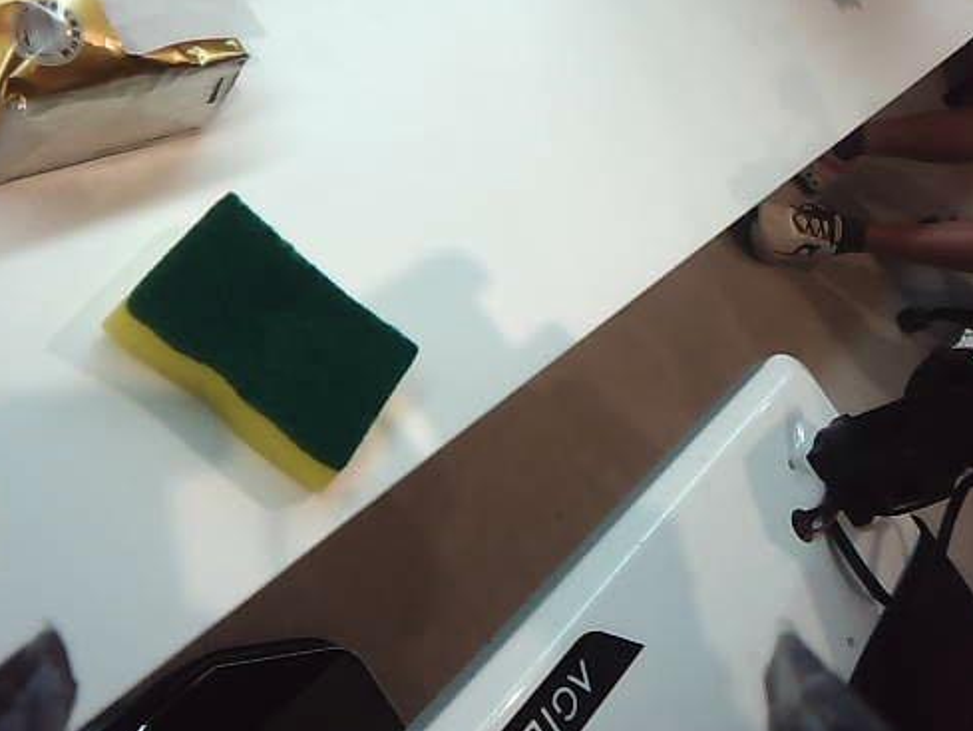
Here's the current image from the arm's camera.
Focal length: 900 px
<question>Direction check: does moving the tissue pack to the sponge mean going left or right in the image?</question>
<answer>right</answer>
<question>Considering only up and down in the image, which one takes the gripper away from the tissue pack?</question>
<answer>down</answer>
<question>with the tissue pack as reference, is the sponge up or down in the image</question>
<answer>down</answer>
